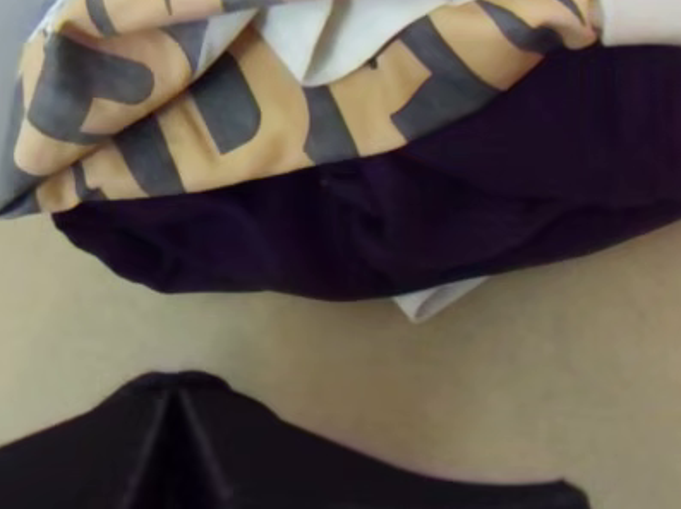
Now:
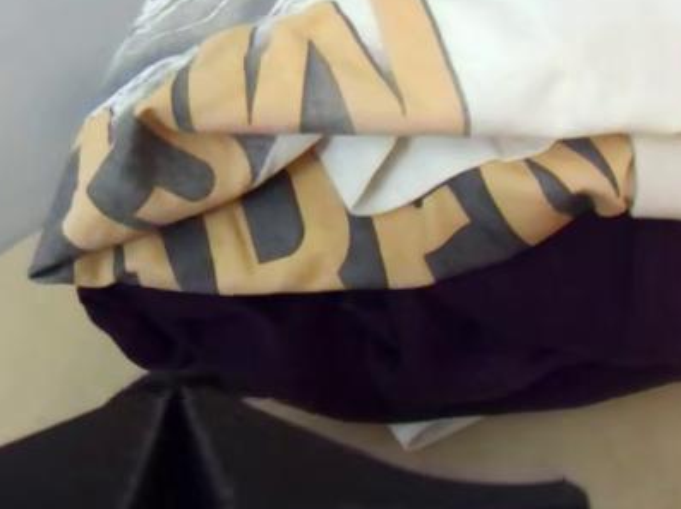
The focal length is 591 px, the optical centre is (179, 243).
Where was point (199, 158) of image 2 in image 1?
[133, 59]
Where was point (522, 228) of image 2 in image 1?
[487, 73]
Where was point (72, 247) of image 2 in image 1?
[28, 176]
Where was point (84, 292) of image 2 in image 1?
[58, 217]
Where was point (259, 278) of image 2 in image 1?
[225, 169]
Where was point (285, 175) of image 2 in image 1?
[229, 59]
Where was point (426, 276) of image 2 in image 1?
[396, 138]
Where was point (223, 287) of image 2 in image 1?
[190, 184]
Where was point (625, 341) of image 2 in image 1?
[621, 180]
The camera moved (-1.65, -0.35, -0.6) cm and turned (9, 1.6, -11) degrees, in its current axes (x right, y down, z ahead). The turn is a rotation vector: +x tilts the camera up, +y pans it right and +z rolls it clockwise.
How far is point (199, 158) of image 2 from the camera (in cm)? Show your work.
In image 1: (133, 59)
Lens distortion: too large to triangulate
Depth by eye ≈ 18.2 cm
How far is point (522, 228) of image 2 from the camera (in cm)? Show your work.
In image 1: (487, 73)
Lens distortion: too large to triangulate
Depth by eye ≈ 16.7 cm
